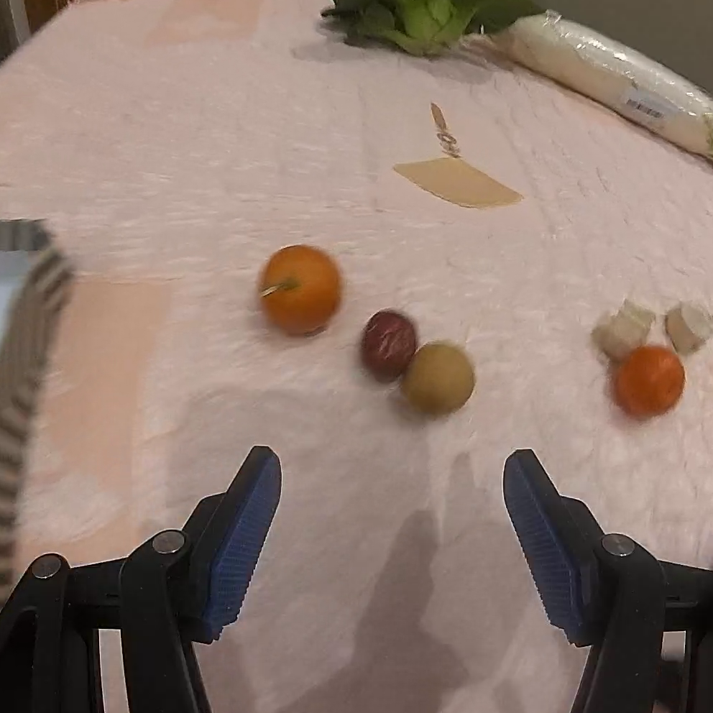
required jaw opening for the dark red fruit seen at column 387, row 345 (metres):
0.02
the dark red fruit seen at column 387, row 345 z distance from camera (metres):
0.17
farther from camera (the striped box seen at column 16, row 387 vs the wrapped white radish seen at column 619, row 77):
wrapped white radish
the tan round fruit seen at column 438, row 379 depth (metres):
0.16
